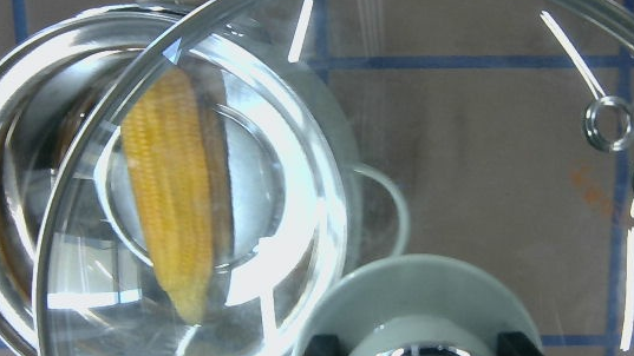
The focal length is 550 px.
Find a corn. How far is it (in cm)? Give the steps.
Location: (164, 144)
Edge pixels: (137, 206), (210, 190)
Apparent span = √((210 - 137)² + (206 - 190)²) = 75 px
Real span ≈ 3.8 cm
Depth = focal length · real span / apparent span = 550 · 3.8 / 75 = 27.9 cm
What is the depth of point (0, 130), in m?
0.362
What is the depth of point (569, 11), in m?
0.177
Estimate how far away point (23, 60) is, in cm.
34.2
